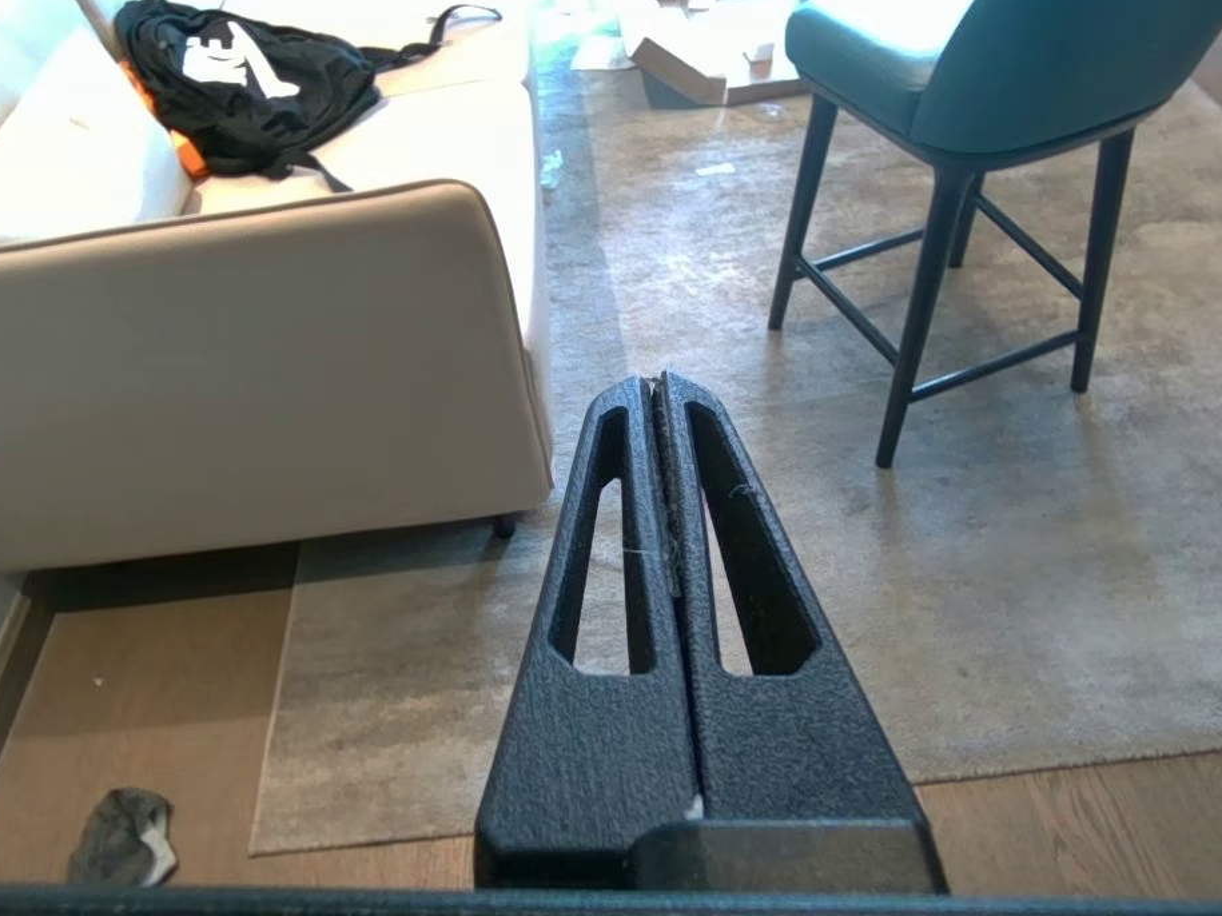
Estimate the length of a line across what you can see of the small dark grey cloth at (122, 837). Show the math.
True span ≈ 11.1 cm
Endpoints: (80, 837), (170, 837)
Span in pixels = 170 - 80 = 90 px
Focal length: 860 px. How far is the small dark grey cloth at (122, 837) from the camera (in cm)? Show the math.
Distance from the camera = focal length * true span / span in pixels = 860 * 11.1 / 90 = 106.1 cm
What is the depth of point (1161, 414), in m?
1.393
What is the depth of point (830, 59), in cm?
112.9
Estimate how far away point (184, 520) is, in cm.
119.3
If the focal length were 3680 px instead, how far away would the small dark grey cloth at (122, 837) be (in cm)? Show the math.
Distance from the camera = focal length * true span / span in pixels = 3680 * 11.1 / 90 = 453.9 cm
